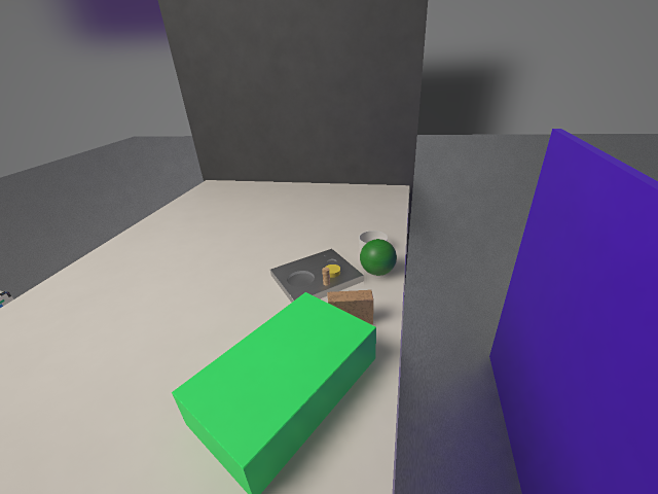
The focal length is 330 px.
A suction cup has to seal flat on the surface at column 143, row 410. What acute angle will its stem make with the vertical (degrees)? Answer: 0
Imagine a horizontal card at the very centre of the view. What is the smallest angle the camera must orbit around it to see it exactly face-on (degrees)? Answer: 60
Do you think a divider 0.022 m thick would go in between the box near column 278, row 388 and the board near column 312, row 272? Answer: Yes.
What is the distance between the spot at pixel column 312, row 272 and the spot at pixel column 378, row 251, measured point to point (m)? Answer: 0.128
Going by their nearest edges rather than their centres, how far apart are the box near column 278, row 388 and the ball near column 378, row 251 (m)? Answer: 0.141
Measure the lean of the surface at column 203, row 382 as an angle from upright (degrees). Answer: 90
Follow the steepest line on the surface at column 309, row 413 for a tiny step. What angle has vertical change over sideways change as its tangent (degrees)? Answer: 90
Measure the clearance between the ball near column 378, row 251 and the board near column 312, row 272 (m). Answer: 0.009
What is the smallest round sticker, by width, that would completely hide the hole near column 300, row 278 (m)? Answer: 0.049
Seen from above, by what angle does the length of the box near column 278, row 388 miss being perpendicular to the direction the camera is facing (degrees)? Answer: 51
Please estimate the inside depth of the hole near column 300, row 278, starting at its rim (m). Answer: 0.006
